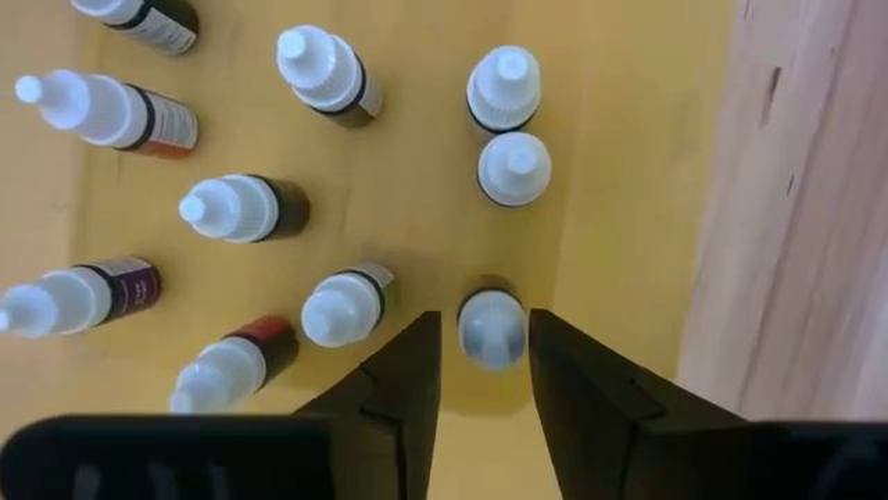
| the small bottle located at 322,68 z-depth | 10.6 centimeters. |
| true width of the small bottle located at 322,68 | 1.8 centimeters. |
